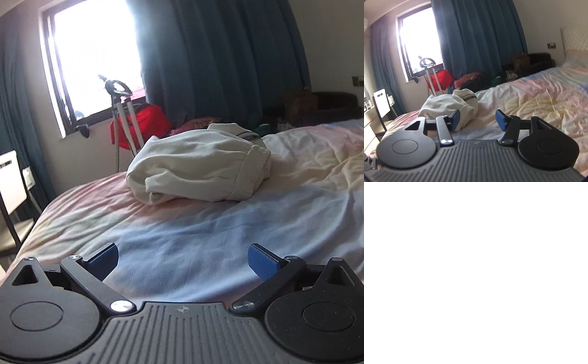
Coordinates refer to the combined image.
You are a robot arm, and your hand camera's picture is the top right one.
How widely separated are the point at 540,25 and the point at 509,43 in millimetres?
698

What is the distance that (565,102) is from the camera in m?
0.38

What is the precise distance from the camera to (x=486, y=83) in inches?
50.50

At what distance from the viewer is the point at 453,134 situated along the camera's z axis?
1.294 feet

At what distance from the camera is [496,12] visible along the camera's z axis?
5.188ft

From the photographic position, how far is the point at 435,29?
1.60 m

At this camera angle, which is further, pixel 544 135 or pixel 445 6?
pixel 445 6

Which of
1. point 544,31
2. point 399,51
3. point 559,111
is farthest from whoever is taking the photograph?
point 399,51

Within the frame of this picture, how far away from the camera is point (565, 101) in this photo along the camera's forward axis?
1.279 feet

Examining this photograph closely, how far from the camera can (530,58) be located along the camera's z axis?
1611mm

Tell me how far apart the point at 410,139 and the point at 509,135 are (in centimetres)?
6.7

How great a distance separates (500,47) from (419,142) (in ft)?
6.26

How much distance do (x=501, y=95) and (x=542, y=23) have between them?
58.29 inches

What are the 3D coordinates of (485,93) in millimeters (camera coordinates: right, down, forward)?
(50, 41, 750)

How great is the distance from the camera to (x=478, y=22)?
5.095 ft

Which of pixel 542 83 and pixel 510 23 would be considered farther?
pixel 510 23

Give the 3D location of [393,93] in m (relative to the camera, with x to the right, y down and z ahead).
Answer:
(-1.613, 0.113, 1.487)
